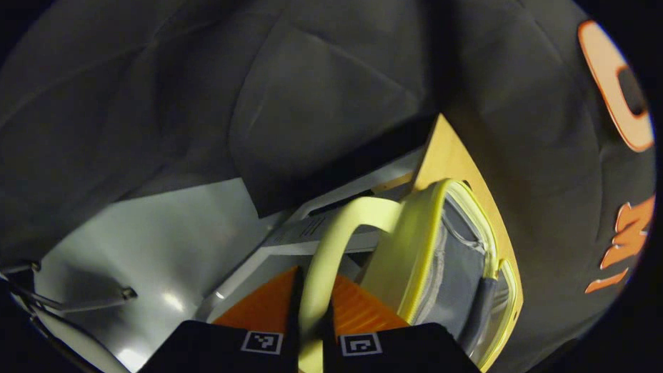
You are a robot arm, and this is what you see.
Input: please estimate depth for pixel 421,21
Output: 0.300 m
Input: I'd like to know which is nearer the camera: pixel 313,204 or pixel 328,139.
Output: pixel 328,139
Input: Tell which is farther away: pixel 407,235 or pixel 371,106.
Output: pixel 371,106
